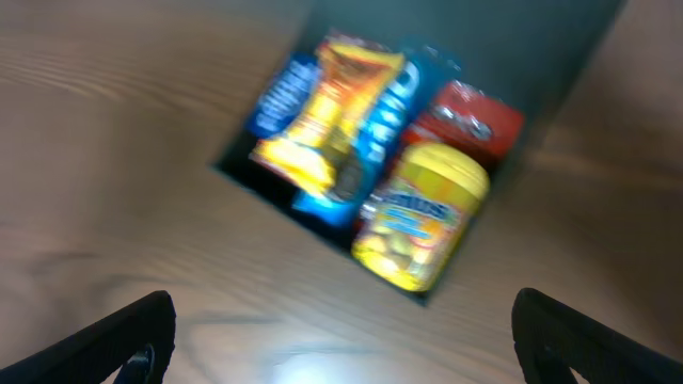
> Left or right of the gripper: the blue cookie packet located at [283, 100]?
left
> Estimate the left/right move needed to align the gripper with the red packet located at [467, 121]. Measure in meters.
right: 0.107 meters
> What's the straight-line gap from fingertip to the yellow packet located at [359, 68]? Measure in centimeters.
23.3 centimeters
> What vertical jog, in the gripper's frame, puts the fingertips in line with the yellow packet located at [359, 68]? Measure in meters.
up: 0.044 meters
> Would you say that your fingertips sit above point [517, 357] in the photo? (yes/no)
yes
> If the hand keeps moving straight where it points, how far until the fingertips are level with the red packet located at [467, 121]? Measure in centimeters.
21.6 centimeters
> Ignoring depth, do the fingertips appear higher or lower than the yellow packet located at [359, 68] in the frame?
lower
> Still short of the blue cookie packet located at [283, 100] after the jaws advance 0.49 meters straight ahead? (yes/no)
no
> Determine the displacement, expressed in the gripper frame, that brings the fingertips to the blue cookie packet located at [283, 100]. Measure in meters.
left: 0.046 meters, up: 0.021 meters and forward: 0.210 meters
